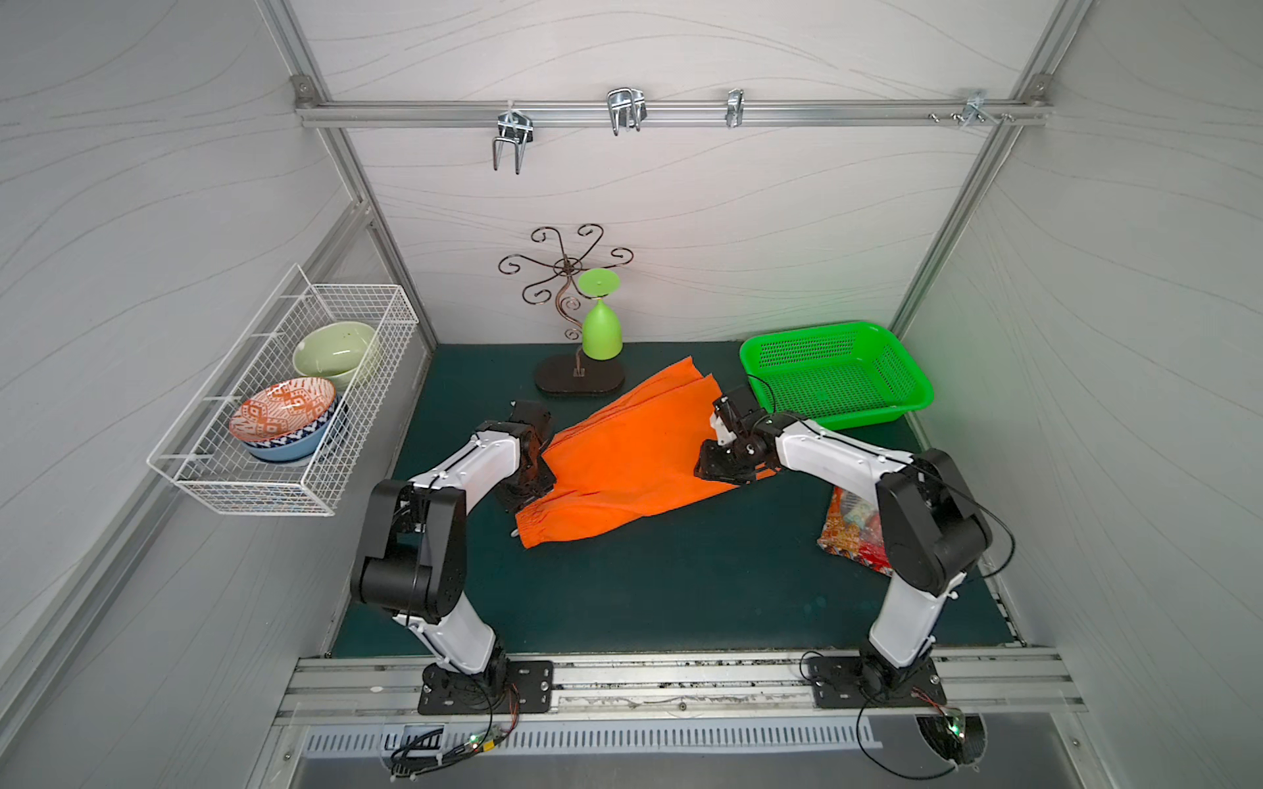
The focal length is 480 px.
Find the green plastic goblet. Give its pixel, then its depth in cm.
(602, 338), 94.0 cm
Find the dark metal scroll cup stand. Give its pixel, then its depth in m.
(579, 374), 1.150 m
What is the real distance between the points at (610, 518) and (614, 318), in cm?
38.4
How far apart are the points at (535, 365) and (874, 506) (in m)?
0.85
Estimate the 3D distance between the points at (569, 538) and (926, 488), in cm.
58.7
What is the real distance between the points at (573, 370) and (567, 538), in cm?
42.0
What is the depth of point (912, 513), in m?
0.49
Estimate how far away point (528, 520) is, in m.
0.89
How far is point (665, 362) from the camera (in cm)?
116.3
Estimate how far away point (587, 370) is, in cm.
115.9
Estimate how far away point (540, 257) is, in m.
0.94
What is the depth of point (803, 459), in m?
0.64
